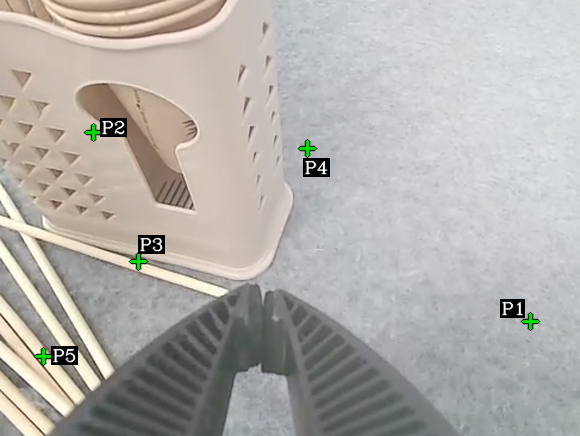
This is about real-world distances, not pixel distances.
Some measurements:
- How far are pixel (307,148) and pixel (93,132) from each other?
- 6.1 in
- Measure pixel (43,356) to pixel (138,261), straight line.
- 2.6 in
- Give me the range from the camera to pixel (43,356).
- 10.8 in
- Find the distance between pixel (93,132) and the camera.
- 8.8 in
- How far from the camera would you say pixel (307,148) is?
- 13.8 in
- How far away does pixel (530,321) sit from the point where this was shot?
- 10.6 in
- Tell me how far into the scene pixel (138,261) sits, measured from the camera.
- 12.0 in
